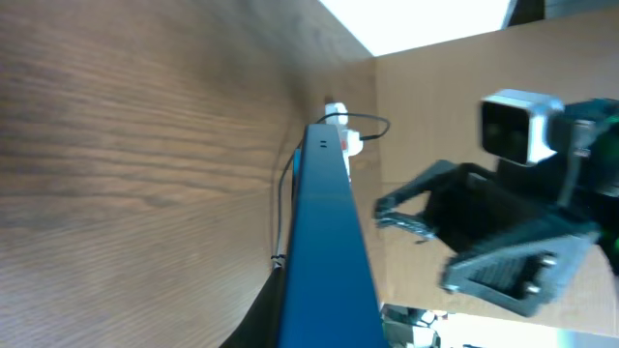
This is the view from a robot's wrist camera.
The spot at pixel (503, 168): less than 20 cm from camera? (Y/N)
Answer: N
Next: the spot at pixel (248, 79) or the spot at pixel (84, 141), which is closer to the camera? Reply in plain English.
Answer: That would be the spot at pixel (84, 141).
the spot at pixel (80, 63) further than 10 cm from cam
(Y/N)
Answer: Y
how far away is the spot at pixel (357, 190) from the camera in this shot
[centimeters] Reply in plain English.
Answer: 80.2 cm or so.
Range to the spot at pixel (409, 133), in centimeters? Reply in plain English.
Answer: Looks like 97.7 cm.
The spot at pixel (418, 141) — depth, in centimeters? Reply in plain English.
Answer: Around 96.8 cm.
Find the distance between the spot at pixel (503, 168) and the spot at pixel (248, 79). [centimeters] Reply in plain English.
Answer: 30.6 cm or so.
